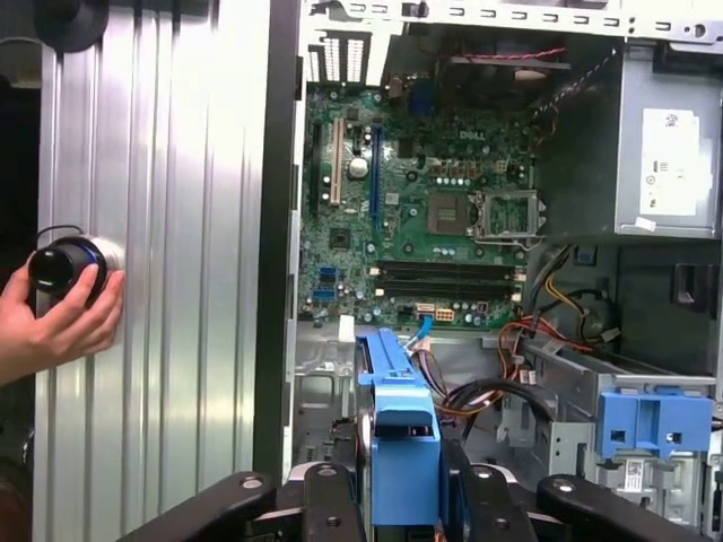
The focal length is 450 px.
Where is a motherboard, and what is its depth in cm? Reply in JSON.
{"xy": [420, 211], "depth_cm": 46.8}
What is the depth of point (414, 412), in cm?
13.6
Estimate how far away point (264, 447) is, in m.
0.312
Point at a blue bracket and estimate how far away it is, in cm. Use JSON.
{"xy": [404, 439], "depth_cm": 13.6}
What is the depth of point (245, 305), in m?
0.483
